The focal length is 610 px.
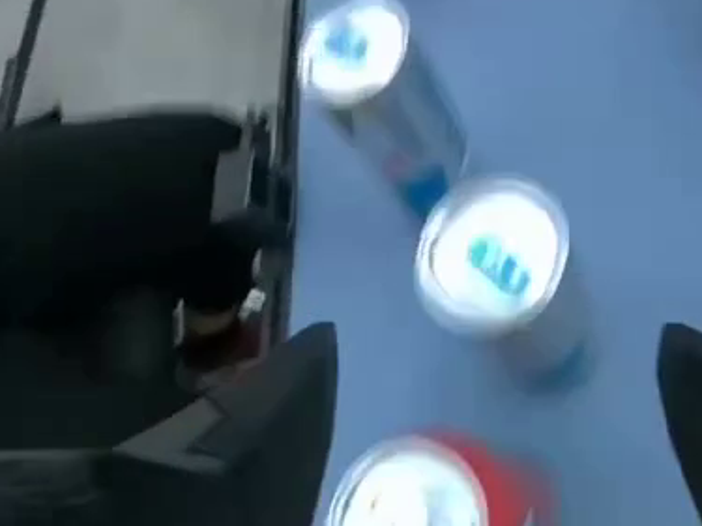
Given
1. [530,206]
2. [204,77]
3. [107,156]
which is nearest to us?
[530,206]

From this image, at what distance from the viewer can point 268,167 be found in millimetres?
396

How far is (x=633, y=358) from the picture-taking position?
28.9 cm

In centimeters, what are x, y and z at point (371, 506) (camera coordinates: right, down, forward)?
(0.7, 7.1, 17.9)

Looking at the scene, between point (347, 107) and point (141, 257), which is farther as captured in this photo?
point (141, 257)

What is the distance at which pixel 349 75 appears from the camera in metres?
0.256

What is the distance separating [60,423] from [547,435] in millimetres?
518

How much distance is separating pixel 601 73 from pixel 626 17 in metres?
0.044

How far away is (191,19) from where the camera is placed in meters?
2.110

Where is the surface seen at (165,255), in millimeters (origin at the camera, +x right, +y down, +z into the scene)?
(-219, -10, 775)

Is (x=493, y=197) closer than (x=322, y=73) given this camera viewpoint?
Yes

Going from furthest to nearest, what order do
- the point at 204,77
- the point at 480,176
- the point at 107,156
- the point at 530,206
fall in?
the point at 204,77
the point at 107,156
the point at 480,176
the point at 530,206

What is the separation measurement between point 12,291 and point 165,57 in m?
1.587

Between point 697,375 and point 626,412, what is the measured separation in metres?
0.223

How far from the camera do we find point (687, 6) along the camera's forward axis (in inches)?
13.41

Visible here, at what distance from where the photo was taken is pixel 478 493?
0.167 m

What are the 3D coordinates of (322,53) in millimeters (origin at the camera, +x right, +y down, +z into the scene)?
(-11, -91, 264)

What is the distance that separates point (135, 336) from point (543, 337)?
2.270 feet

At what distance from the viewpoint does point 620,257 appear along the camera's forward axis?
12.19 inches

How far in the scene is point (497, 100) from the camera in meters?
0.380

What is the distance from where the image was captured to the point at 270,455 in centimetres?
7.4

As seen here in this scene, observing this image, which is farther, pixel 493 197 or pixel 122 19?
pixel 122 19

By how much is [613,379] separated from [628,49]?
0.671 ft
